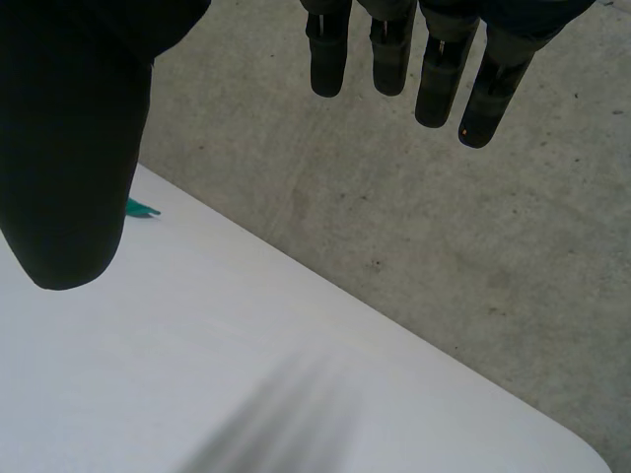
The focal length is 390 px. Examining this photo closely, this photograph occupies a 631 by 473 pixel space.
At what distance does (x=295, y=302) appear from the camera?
1.924ft

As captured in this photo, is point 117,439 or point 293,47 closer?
point 117,439

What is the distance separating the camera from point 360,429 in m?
0.396

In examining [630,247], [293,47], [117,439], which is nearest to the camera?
[117,439]

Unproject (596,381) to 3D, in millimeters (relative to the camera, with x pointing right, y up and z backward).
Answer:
(441, -230, -595)

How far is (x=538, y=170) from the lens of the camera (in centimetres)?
58.5

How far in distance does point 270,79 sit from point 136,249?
40.1cm

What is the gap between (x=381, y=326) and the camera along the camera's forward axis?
2.122 ft

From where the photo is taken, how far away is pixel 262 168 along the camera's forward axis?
74.8cm

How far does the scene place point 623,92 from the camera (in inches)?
21.04

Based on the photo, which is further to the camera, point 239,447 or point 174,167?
point 174,167

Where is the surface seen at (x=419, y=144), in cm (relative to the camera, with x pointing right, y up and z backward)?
(17.7, 14.7, -64.1)

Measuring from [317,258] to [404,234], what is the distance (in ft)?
0.550

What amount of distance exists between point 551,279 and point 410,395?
0.980 feet

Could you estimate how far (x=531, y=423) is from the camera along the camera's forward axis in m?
0.576

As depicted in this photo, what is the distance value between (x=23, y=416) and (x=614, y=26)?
78.2 cm

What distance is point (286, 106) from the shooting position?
71.4 centimetres

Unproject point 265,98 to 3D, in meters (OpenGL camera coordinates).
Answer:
(-0.087, 0.253, -0.725)

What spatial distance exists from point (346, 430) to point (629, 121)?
0.560 m

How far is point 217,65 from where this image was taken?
0.751 metres

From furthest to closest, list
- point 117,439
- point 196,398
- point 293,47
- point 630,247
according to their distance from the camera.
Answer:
point 293,47 → point 630,247 → point 196,398 → point 117,439

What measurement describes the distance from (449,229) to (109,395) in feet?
1.742
